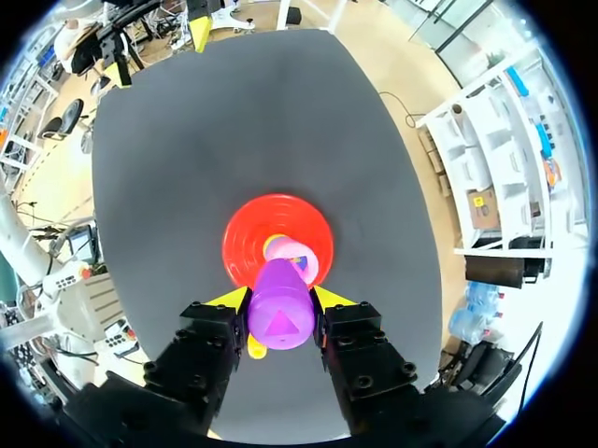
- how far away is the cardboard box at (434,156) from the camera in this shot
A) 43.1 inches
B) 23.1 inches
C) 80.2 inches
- A) 43.1 inches
